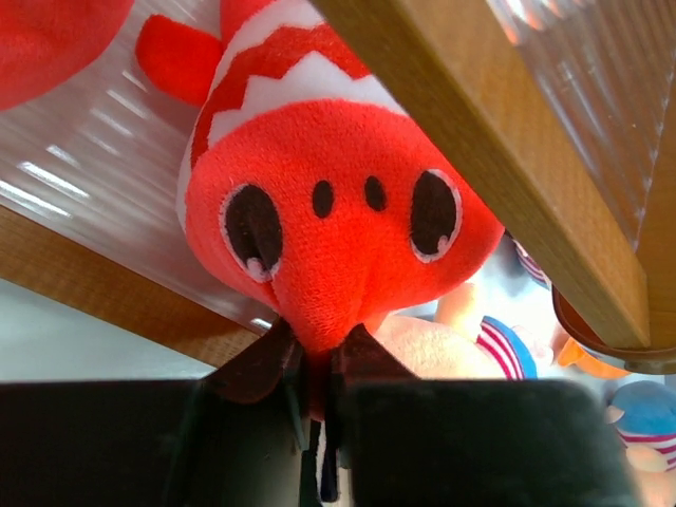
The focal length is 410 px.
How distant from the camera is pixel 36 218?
141mm

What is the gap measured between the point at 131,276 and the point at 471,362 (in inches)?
5.63

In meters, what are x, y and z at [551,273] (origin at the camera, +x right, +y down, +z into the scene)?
(0.040, 0.003, 0.077)

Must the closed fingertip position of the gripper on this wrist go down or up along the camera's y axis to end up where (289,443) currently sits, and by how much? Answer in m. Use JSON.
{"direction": "down", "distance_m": 0.022}

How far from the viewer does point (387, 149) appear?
98 mm

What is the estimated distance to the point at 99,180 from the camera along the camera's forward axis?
0.156 meters

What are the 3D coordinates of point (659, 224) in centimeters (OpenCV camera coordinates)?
(8.1, -0.9, 10.4)

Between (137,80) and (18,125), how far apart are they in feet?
0.149

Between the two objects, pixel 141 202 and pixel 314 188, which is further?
pixel 141 202

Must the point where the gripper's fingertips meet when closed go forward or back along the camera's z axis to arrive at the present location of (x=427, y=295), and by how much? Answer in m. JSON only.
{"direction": "back", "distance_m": 0.034}

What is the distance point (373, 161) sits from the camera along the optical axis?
0.320 feet

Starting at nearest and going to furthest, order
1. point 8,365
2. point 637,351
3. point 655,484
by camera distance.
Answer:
point 637,351 < point 8,365 < point 655,484

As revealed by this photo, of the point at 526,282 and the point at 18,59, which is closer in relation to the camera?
the point at 18,59

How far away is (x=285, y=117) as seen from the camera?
9.5cm

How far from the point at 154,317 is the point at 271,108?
0.097 metres

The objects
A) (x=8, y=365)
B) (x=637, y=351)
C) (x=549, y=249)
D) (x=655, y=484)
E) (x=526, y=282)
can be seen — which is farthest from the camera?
(x=655, y=484)

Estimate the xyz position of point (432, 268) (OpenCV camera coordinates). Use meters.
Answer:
(0.024, 0.002, 0.110)

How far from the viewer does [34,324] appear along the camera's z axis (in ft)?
0.482

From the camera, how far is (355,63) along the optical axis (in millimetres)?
102

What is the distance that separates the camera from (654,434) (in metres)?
0.430

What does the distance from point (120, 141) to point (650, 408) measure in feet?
1.787

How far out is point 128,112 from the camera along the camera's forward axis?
0.532 feet

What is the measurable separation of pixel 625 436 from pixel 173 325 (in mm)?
500

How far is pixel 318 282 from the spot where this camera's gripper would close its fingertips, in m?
0.054

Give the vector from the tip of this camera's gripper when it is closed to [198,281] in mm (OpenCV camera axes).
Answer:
(-55, -7, 25)

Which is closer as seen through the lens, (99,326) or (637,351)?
(637,351)

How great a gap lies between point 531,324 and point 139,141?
0.353m
